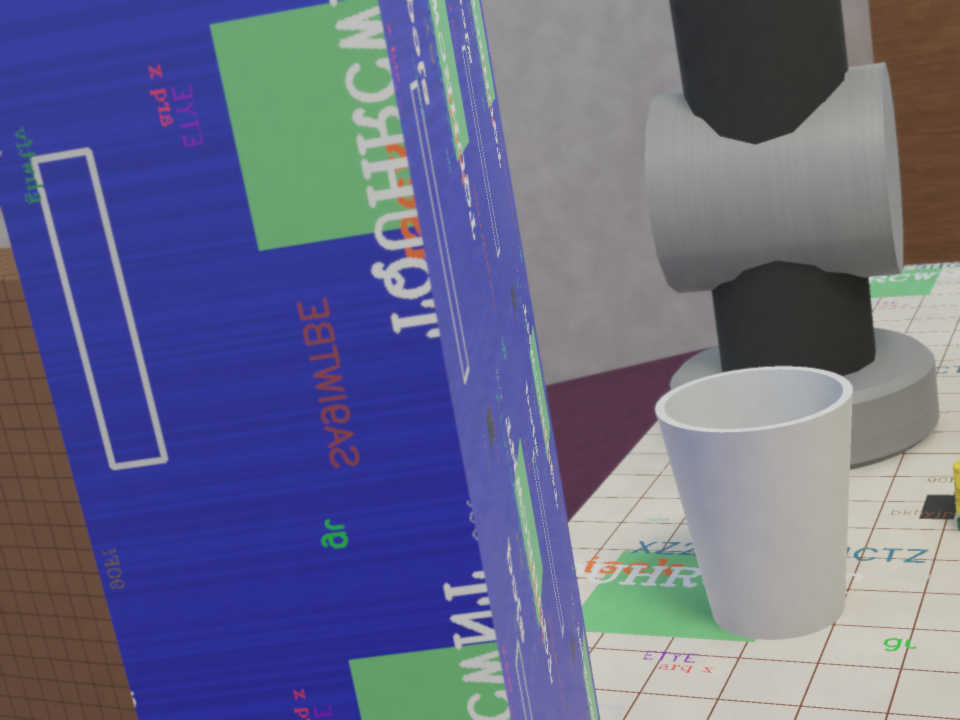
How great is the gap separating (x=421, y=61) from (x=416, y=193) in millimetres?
36

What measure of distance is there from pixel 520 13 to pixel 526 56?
0.094m

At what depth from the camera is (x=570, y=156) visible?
121.29 inches

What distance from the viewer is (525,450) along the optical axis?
0.963 ft

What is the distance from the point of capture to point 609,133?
308.8 centimetres

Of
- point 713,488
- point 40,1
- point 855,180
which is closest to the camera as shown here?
point 40,1

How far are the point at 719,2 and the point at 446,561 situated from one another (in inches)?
16.18

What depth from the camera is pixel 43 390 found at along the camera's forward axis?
1.238 metres

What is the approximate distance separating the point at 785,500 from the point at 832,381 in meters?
0.052

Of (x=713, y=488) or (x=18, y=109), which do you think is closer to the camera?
(x=18, y=109)

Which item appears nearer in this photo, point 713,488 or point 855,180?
point 713,488

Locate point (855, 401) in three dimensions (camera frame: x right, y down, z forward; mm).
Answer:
(161, 18, 578)

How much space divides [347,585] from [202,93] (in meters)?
0.073

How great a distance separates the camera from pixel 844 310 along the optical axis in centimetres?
59.6

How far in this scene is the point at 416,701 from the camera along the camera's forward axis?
0.664 feet

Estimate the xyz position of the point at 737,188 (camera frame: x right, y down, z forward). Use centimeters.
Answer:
(10.9, -7.3, 57.4)

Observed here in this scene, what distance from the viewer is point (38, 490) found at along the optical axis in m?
1.283

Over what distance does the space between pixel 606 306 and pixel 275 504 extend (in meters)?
3.009

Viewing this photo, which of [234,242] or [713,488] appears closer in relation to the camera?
[234,242]

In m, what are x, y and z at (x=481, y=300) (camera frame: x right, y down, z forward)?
(0.000, -0.011, 0.248)

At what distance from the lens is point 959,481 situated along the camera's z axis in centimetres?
50.5

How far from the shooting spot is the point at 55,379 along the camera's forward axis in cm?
19.2

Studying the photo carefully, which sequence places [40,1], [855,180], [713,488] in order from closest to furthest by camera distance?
1. [40,1]
2. [713,488]
3. [855,180]
